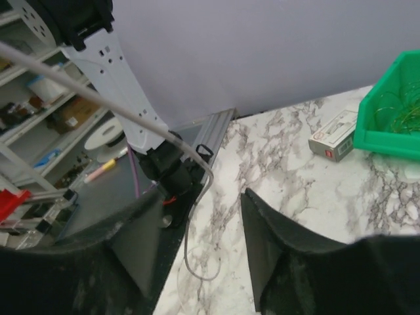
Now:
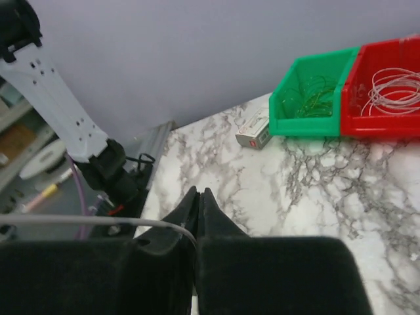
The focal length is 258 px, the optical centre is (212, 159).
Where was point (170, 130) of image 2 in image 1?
[231, 120]
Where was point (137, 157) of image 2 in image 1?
[194, 148]
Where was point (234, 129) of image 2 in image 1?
[306, 130]
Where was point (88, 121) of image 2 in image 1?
[150, 112]
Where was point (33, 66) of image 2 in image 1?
[102, 54]
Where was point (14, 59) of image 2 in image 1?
[84, 47]
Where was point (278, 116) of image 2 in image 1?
[368, 126]
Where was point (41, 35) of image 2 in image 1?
[112, 19]
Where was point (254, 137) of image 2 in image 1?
[332, 147]
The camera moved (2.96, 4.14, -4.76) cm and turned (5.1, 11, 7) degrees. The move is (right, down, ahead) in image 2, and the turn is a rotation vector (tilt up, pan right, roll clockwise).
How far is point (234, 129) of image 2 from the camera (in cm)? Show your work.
Match in image 1: (306, 130)
Lens distortion: small
With the camera's turn undone = (306, 130) rotated by (-5.1, -11, -7) degrees = (250, 146)
Parallax in y = 146 - 129 = 17 px
Pixels from centre = 146 - 159 = -13 px
Depth = (focal length * move down - pixels from centre * move ahead) / parallax = (258 * 4.14 - (-13) * (-4.76)) / 17 = (1068.12 - 61.88) / 17 = 1006.24 / 17 = 59.2 cm
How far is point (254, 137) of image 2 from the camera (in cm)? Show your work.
Match in image 1: (332, 147)
Lens distortion: small
With the camera's turn undone = (332, 147) rotated by (-5.1, -11, -7) degrees = (275, 159)
Parallax in y = 159 - 137 = 22 px
Pixels from centre = 159 - 159 = 0 px
Depth = (focal length * move down - pixels from centre * move ahead) / parallax = (258 * 4.14 - 0 * (-4.76)) / 22 = (1068.12 - 0) / 22 = 1068.12 / 22 = 48.6 cm
